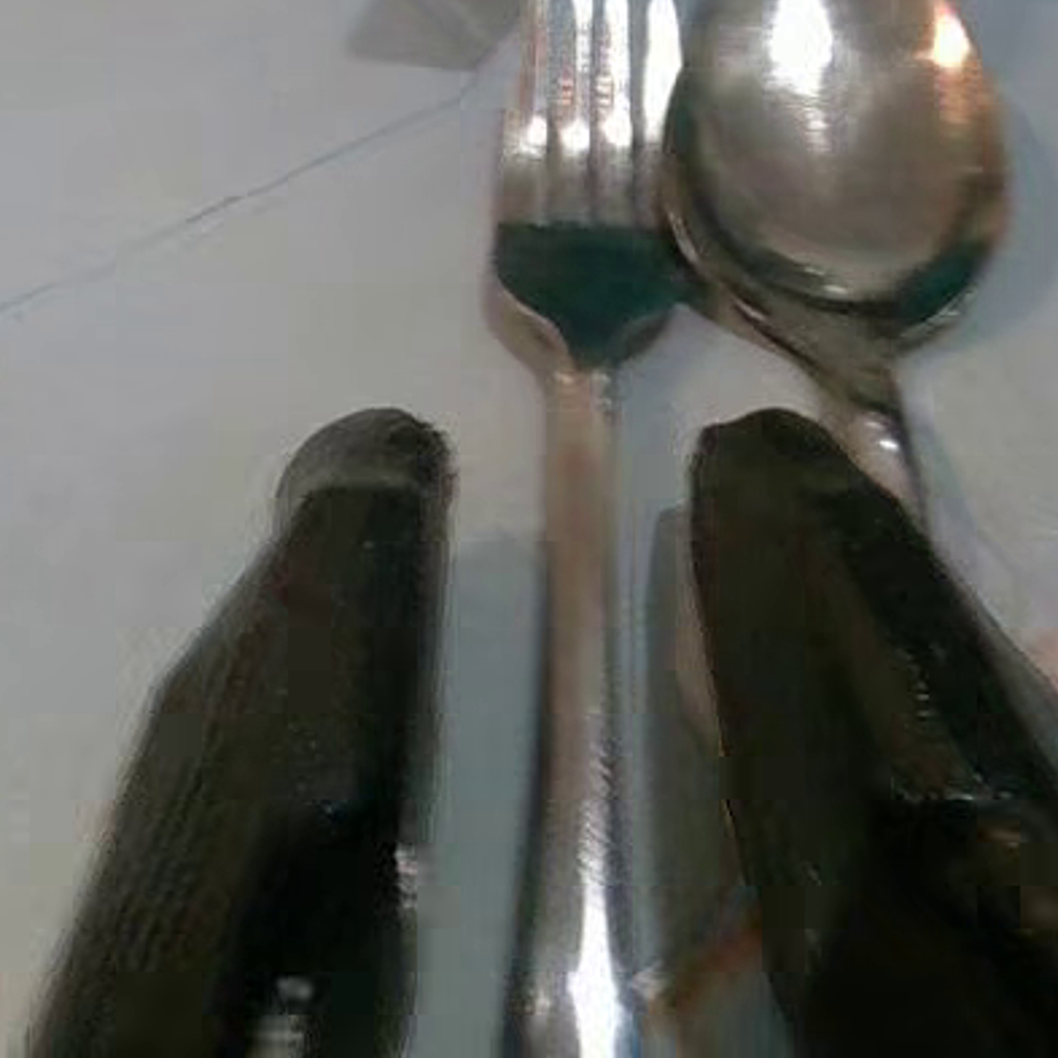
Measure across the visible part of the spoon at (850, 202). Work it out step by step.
Actual size ≈ 3.9 cm
Edge pixels: (671, 150), (994, 244)
Apparent size = √((994 - 671)² + (244 - 150)²) = 336 px
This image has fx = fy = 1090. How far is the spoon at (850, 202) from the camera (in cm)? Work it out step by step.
Depth = focal length × actual size / apparent size = 1090 × 3.9 / 336 = 12.7 cm
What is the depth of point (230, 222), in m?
0.143
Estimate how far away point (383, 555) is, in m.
0.083
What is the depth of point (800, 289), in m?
0.125
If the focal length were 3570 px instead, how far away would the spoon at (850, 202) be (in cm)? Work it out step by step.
Depth = focal length × actual size / apparent size = 3570 × 3.9 / 336 = 41.4 cm
